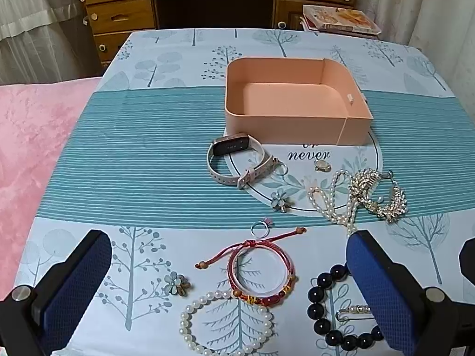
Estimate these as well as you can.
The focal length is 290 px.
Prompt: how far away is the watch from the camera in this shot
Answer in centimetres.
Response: 32.9 cm

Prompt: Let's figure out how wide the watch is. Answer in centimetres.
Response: 6.4 cm

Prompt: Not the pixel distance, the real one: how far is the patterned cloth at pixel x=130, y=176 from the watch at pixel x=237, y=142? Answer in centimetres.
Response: 13.0 cm

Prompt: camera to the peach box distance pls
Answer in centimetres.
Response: 39.9 cm

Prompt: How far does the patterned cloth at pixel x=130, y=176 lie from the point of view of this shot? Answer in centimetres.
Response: 32.2 cm

